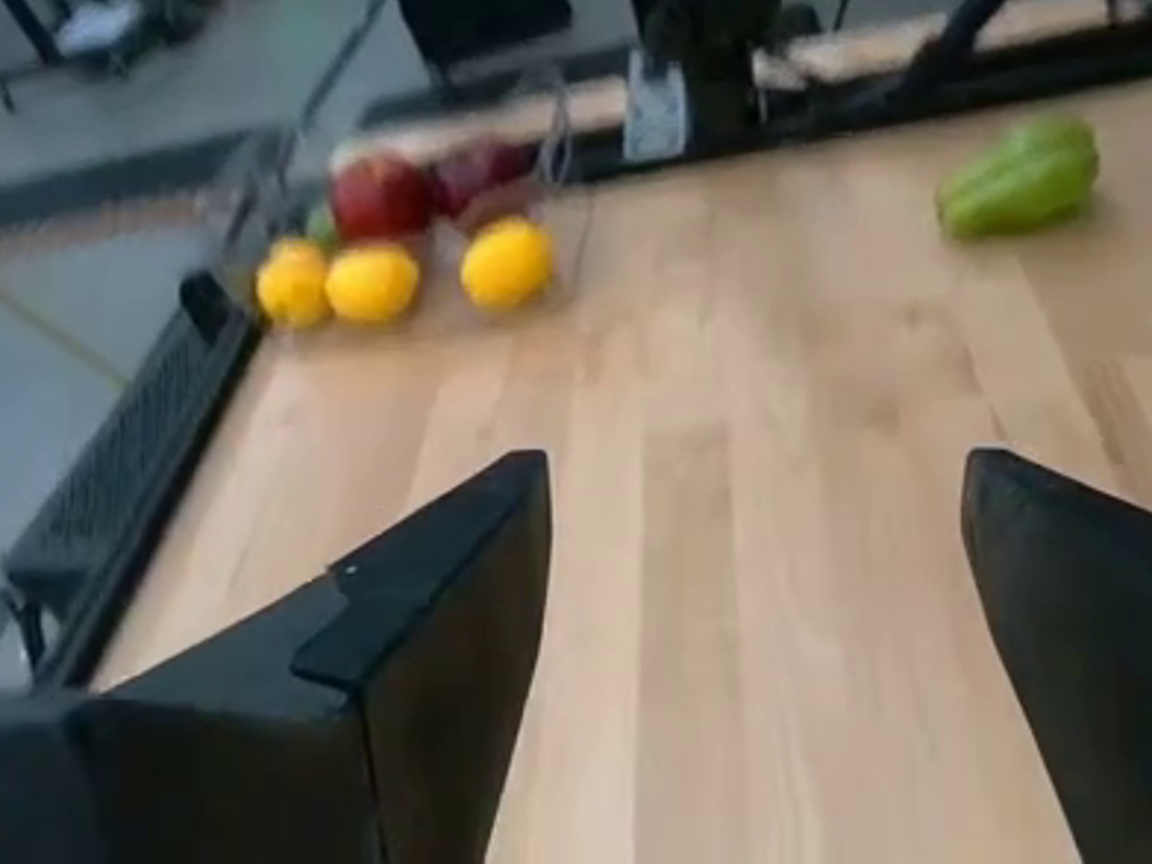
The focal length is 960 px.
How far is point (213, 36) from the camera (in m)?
4.120
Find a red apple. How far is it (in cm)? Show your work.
Position in the image: (380, 186)
Endpoints: (330, 201), (426, 191)
Size in pixels = sqrt((426 - 330)**2 + (201 - 191)**2) = 97 px
Real size ~ 6.8 cm
Depth = focal length * real size / size in pixels = 960 * 6.8 / 97 = 67.3 cm
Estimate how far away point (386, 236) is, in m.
0.686
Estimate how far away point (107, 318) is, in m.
2.519
